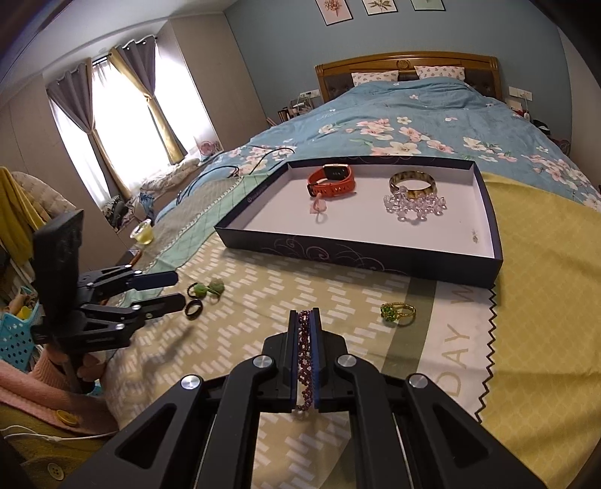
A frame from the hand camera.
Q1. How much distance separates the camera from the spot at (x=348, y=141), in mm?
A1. 572 millimetres

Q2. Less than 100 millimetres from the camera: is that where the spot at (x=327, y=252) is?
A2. no

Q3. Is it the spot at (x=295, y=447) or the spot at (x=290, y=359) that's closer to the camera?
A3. the spot at (x=290, y=359)

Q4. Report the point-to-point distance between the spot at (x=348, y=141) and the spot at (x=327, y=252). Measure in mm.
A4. 503 millimetres

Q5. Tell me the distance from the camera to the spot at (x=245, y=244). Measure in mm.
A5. 259 millimetres

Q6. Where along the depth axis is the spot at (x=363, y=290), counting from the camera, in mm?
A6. 180 millimetres

